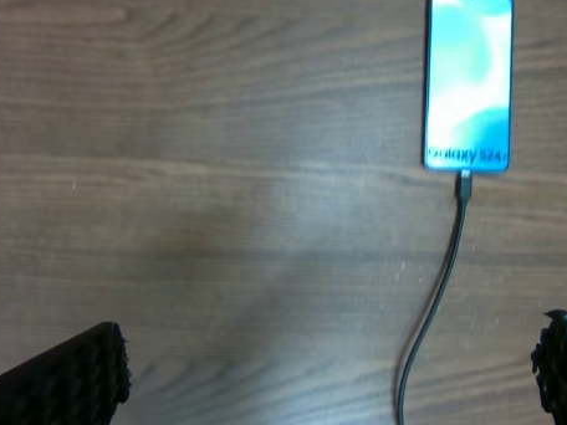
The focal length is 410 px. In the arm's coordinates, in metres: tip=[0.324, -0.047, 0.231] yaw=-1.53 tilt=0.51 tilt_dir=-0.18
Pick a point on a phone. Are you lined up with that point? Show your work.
Phone: pixel (470, 16)
Spot straight below the gripper: (283, 255)
Offset right in the picture ≈ 0.157 m
Offset up in the picture ≈ 0.206 m
Picture right, in the arm's axes = (cos(yaw), sin(yaw)) = (cos(-1.53), sin(-1.53)) = (0.041, -0.999)
Picture up, in the arm's axes = (-sin(yaw), cos(yaw)) = (0.999, 0.041)
Move = offset right · picture right + offset up · picture up = 0.157 · (0.041, -0.999) + 0.206 · (0.999, 0.041) = (0.212, -0.148) m
New position = tip + move = (0.324, -0.047) + (0.212, -0.148) = (0.536, -0.195) m
Distance to move = √(0.212² + (-0.148)²) = 0.259 m
Lined up (within 0.02 m)? 0.259 ≥ 0.02, so no
